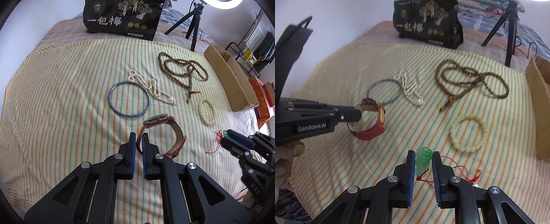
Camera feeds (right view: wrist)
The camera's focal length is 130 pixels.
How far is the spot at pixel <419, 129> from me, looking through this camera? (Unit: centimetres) 18.9 centimetres
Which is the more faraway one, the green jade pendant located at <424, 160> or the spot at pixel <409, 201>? the green jade pendant located at <424, 160>
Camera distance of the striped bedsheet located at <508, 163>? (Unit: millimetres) 134 millimetres
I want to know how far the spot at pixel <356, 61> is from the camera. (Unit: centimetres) 34.5 centimetres
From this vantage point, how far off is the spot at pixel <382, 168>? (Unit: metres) 0.163 metres
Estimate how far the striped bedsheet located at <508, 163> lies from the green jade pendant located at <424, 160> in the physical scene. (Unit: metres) 0.127 metres
